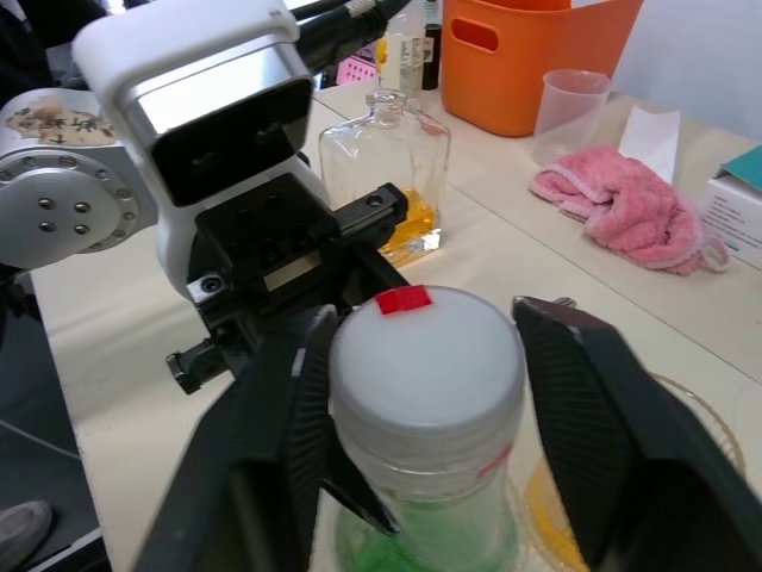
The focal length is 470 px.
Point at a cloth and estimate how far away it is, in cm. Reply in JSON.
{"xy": [625, 203], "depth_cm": 40.1}
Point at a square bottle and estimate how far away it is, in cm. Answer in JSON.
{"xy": [388, 167], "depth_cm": 34.3}
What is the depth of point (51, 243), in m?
0.187
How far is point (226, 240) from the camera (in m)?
0.129
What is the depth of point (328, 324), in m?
0.095
